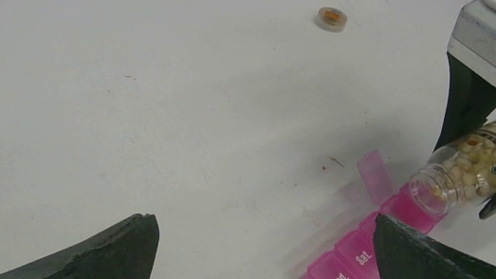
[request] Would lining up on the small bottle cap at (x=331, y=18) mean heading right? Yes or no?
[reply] Yes
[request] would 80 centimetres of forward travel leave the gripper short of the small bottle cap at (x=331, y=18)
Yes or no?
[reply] No
